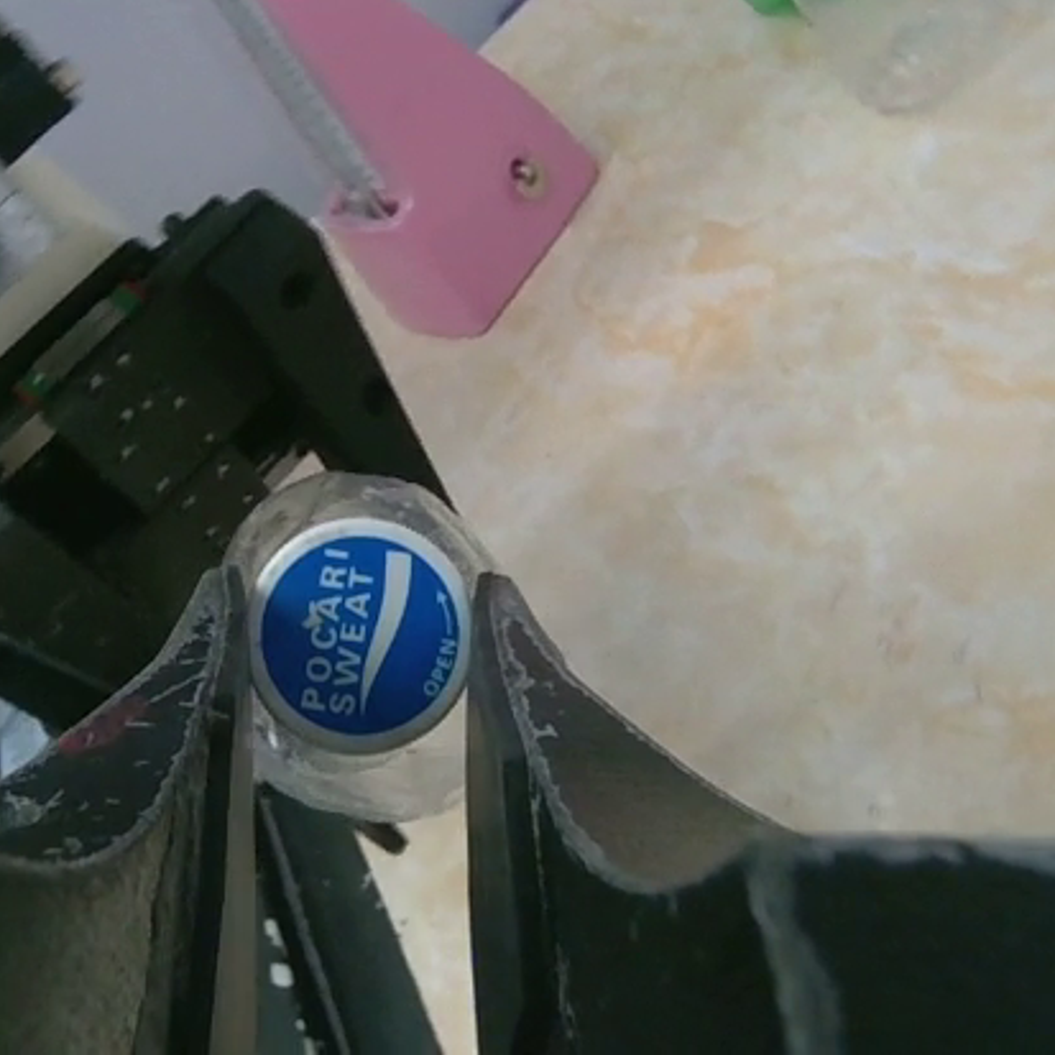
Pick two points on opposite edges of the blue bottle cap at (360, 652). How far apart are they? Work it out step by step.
Actual span ≈ 2.8 cm
Edge pixels: (360, 519), (360, 754)
Span in the image = 754 - 519 = 235 px
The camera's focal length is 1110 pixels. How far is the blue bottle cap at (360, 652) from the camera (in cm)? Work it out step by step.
Depth = focal length · actual span / span in the image = 1110 · 2.8 / 235 = 13.2 cm
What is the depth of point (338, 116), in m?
0.464
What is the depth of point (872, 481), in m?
0.327
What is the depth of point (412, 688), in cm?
13.3
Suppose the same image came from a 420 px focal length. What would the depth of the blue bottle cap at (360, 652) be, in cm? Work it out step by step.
Depth = focal length · actual span / span in the image = 420 · 2.8 / 235 = 5.0 cm
